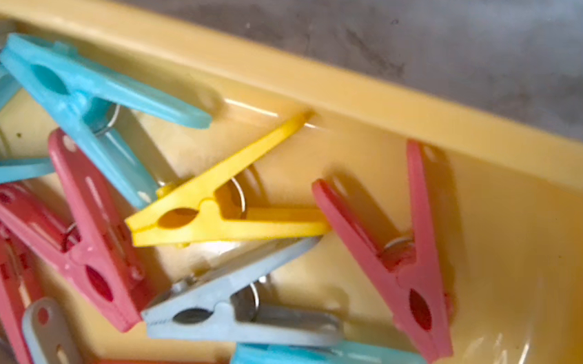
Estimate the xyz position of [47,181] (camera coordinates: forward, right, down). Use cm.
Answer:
(14.6, -7.2, -0.1)

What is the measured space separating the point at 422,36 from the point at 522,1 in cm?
2.6

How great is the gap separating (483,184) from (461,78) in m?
0.027

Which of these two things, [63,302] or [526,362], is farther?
[63,302]

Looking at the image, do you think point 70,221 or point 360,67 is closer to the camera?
point 360,67

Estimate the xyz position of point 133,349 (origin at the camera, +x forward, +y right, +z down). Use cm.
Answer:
(15.4, -4.9, 4.9)

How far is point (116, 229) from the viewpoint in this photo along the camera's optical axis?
0.446ft

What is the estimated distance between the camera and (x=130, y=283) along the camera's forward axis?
0.136 metres

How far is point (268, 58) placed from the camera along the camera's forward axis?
65 mm

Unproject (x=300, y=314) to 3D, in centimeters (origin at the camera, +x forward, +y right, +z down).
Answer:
(13.8, 0.3, 3.6)

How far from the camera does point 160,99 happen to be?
4.96 inches

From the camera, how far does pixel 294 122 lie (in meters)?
0.125

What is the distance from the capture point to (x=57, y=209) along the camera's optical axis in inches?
5.79

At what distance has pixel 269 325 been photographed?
0.133m

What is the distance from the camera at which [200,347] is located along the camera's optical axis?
5.90 inches

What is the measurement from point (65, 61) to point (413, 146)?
3.63 inches

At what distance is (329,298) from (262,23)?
0.077 metres

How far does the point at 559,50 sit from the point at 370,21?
1.97 inches

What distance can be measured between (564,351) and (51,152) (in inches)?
5.94

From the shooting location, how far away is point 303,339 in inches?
5.21
